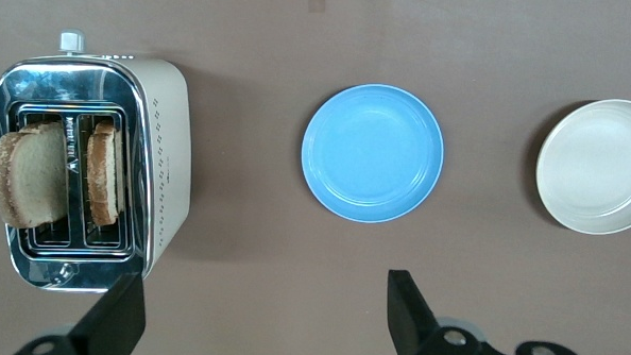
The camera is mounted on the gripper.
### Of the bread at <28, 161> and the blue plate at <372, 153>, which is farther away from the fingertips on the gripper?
The blue plate

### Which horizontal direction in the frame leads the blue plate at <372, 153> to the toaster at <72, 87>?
Left

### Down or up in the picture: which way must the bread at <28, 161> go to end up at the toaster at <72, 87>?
Up

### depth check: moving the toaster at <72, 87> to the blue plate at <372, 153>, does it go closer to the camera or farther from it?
Farther

